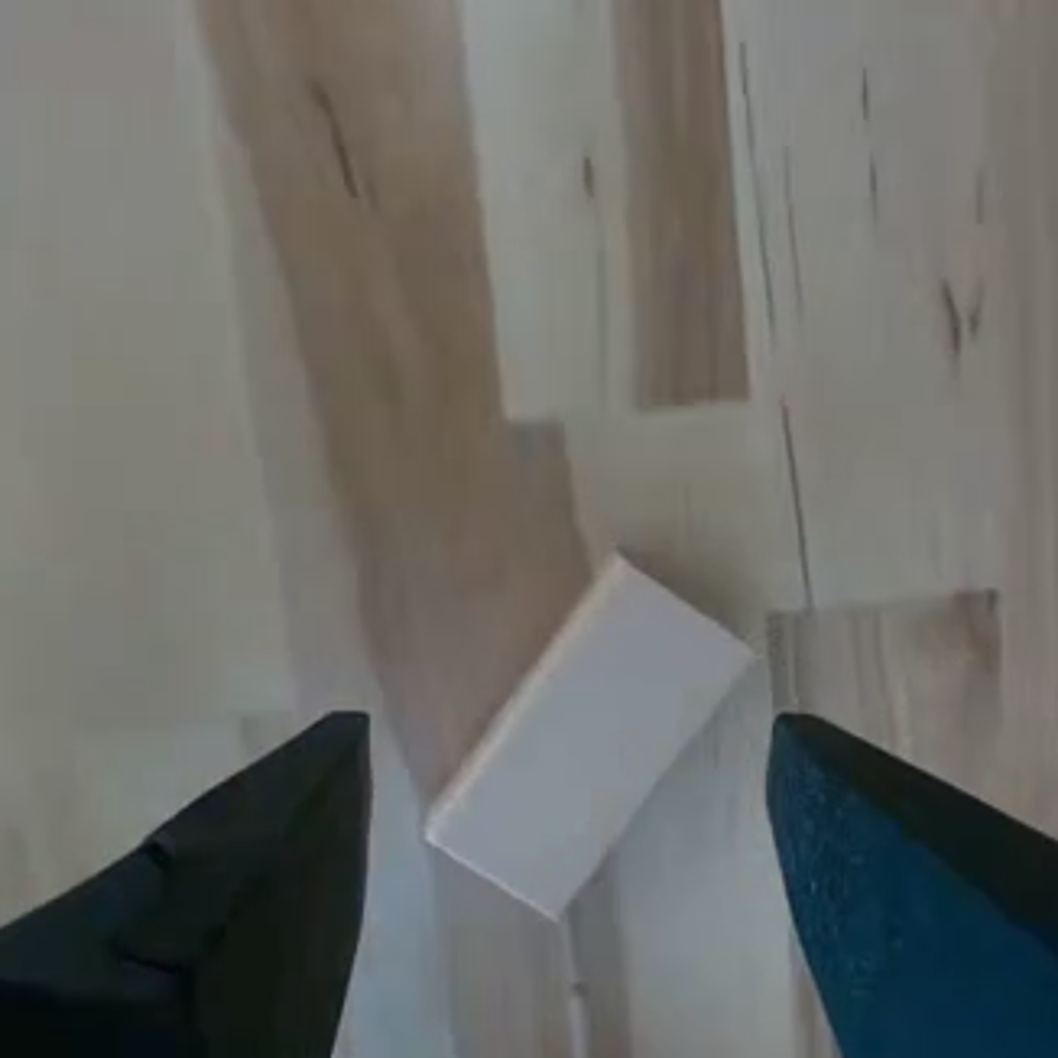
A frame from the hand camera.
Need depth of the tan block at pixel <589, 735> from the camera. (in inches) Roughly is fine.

7 in

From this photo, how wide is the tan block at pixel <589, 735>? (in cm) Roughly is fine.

3 cm

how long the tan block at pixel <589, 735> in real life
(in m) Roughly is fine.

0.06 m

